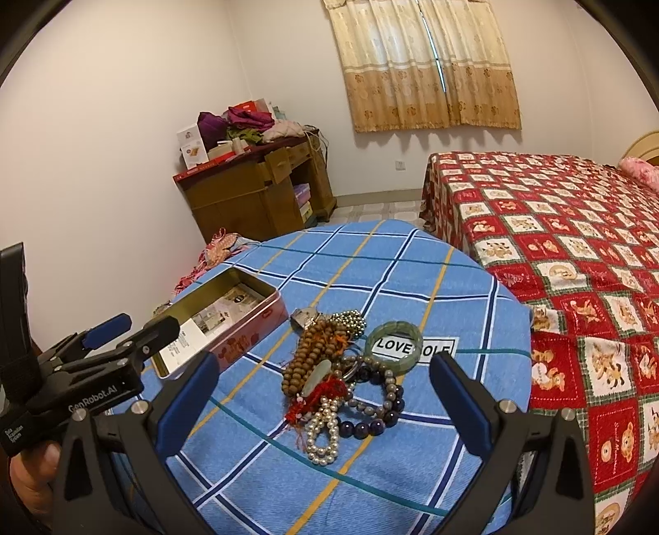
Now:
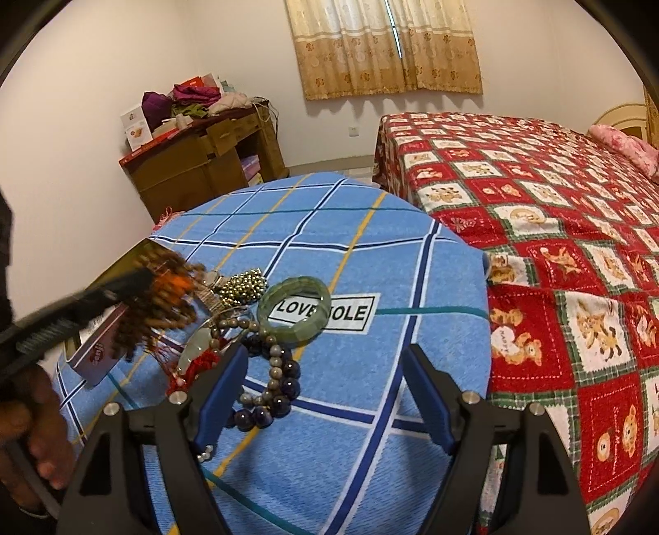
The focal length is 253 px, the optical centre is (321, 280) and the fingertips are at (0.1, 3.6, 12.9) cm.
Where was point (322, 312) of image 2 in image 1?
[419, 351]
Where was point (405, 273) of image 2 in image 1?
[476, 323]
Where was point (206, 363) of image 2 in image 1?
[332, 388]
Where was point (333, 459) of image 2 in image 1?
[436, 451]
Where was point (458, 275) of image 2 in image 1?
[513, 327]
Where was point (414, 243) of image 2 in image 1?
[481, 299]
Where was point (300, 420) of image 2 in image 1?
[407, 428]
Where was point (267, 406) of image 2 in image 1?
[383, 419]
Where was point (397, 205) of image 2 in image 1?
[463, 261]
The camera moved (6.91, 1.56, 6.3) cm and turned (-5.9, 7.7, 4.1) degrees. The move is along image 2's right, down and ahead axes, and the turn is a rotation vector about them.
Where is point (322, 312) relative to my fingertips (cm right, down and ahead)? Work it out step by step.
Match in image 1: (419, 351)
Lens distortion: too large to triangulate
Estimated depth ≈ 18.8 cm
Right of the camera = (x - centre x) · depth / focal length = (322 - 321) · 18.8 / 253 = 0.1 cm
Down from the camera = (y - centre y) · depth / focal length = (312 - 280) · 18.8 / 253 = 2.4 cm
From the fingertips = (right, down, depth) - fingertips = (0.1, 2.4, 18.8) - (0.1, 3.6, 12.9) = (0.0, -1.2, 5.9) cm
Is that point where the fingertips would close? no
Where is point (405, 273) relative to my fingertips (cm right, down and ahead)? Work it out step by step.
Match in image 1: (476, 323)
Lens distortion: too large to triangulate
Estimated depth ≈ 19.2 cm
Right of the camera ≈ 6.6 cm
Down from the camera ≈ -0.6 cm
From the fingertips = (right, down, depth) - fingertips = (6.6, -0.6, 19.2) - (0.1, 3.6, 12.9) = (6.5, -4.2, 6.3) cm
Is that point where the fingertips would close? no
